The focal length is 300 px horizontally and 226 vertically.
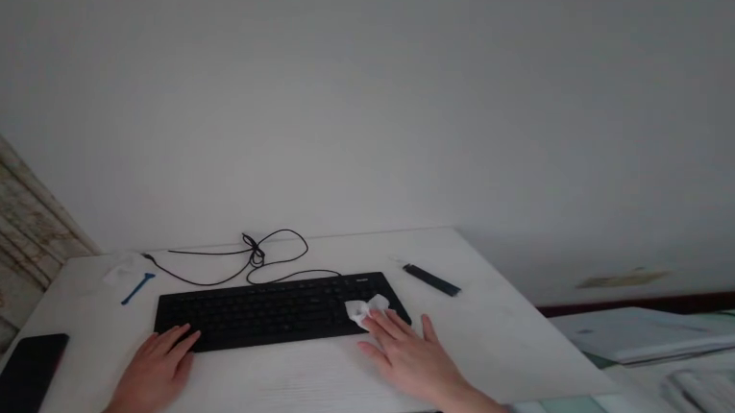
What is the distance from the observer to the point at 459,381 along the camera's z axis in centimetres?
36.6

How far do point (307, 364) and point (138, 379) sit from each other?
0.769 feet

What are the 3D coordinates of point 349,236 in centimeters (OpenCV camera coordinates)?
(-4.1, 9.2, 72.2)

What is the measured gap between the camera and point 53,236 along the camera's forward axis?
436 millimetres

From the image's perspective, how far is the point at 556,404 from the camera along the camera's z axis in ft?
2.152

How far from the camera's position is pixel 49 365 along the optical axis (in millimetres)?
286

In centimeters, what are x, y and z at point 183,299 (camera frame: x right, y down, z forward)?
(-31.3, 21.0, 43.5)

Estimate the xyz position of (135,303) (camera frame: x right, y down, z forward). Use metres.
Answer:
(-0.408, 0.225, 0.420)

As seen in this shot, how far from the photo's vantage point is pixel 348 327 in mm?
451

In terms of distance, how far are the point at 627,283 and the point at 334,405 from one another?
3.942 feet

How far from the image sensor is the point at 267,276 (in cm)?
53.8

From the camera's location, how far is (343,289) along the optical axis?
1.704 ft

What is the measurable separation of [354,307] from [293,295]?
0.107 meters

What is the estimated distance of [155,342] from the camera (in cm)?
32.8

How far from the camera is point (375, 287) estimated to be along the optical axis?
21.33 inches
